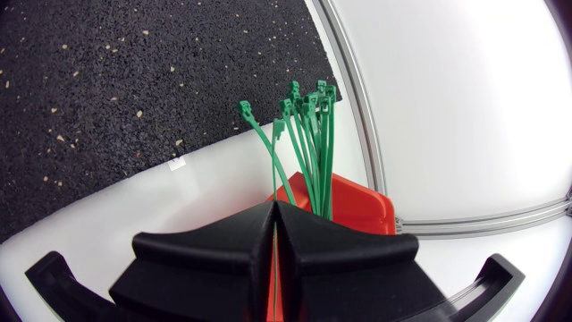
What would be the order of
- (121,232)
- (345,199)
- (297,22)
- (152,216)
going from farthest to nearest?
(297,22) > (345,199) > (152,216) > (121,232)

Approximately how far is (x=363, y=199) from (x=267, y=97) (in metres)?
0.143

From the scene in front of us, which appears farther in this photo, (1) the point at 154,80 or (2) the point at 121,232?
(1) the point at 154,80

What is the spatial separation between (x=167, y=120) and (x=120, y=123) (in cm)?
3.8

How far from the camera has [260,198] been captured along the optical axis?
0.208 meters

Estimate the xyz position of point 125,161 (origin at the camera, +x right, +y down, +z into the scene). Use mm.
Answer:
(-103, 7, 109)

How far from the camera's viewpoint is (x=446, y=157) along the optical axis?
0.356 meters

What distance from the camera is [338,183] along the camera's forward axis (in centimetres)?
17.2

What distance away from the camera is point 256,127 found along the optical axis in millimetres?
137

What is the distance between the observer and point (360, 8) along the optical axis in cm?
36.9

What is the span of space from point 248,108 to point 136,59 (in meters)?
0.099

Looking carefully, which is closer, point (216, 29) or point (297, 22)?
point (216, 29)

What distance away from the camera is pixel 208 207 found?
165 millimetres

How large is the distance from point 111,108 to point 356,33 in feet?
1.628

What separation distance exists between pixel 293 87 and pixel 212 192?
0.371 feet

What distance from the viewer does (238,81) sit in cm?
18.9

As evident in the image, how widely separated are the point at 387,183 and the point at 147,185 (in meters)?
0.525

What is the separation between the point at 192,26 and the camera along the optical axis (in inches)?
6.04

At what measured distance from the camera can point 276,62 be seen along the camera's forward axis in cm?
23.5

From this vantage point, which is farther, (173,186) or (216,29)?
(216,29)

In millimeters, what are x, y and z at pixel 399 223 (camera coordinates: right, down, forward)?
(326, 194, 452)

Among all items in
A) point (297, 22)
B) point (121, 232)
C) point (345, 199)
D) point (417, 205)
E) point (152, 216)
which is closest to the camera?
point (121, 232)

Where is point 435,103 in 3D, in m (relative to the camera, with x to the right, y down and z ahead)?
(0.351, -0.106, 0.342)
